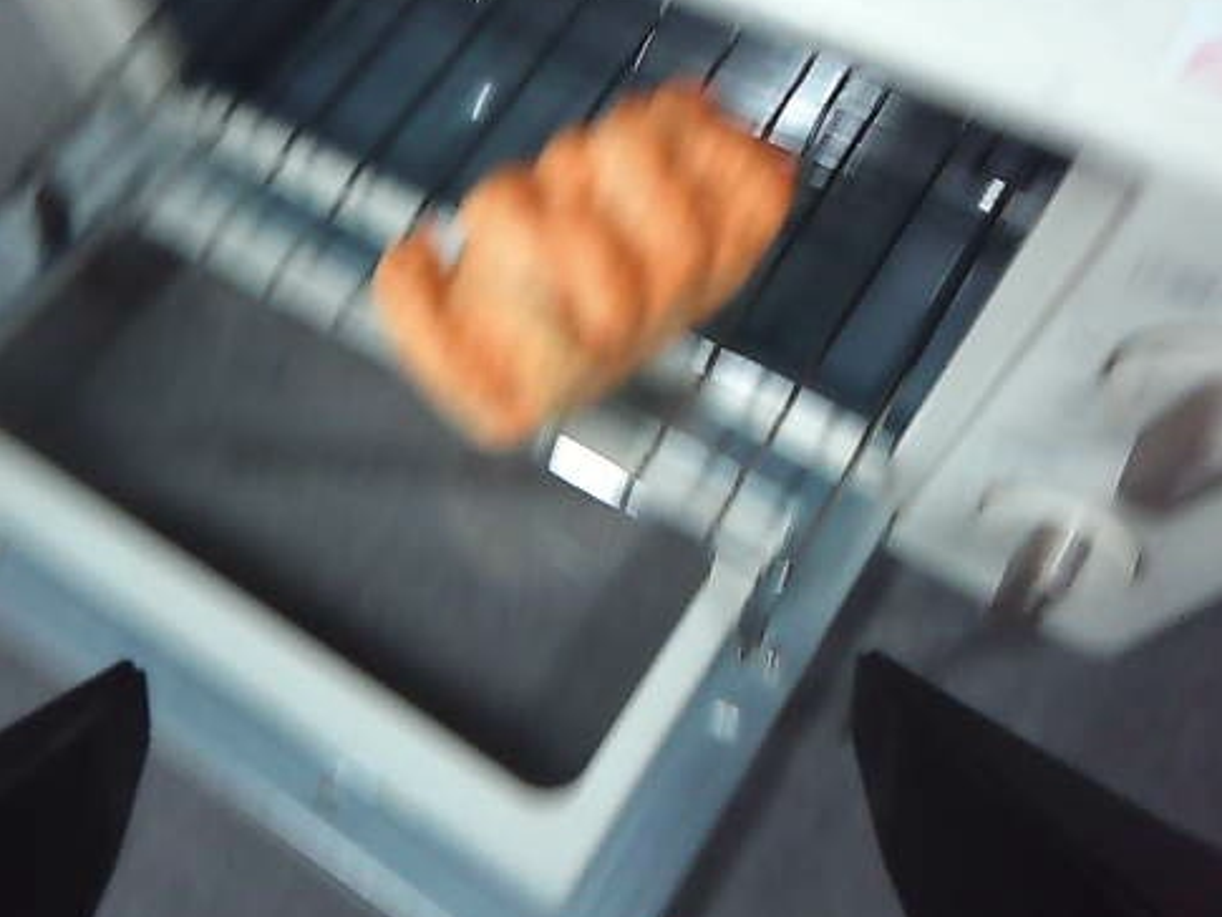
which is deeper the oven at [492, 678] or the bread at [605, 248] The oven.
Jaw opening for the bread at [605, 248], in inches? 2.1 inches.
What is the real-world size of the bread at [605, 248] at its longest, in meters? 0.098 meters.
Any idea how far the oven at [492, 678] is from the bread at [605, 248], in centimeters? 14.8 centimeters.
